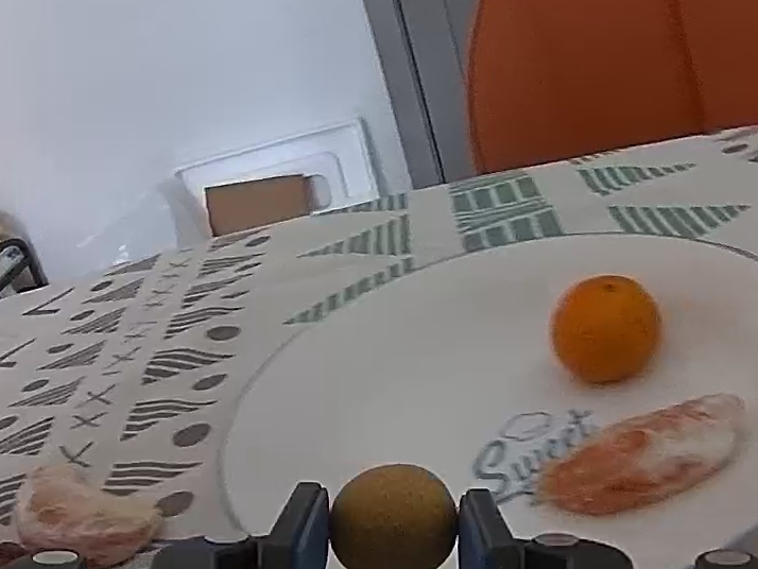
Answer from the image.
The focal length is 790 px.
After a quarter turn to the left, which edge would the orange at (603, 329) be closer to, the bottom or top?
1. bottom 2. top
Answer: 2
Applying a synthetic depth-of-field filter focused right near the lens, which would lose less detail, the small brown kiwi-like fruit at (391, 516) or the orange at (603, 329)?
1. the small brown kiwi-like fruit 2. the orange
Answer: 1
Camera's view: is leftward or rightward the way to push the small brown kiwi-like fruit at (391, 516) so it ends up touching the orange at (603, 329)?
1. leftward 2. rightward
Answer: 2
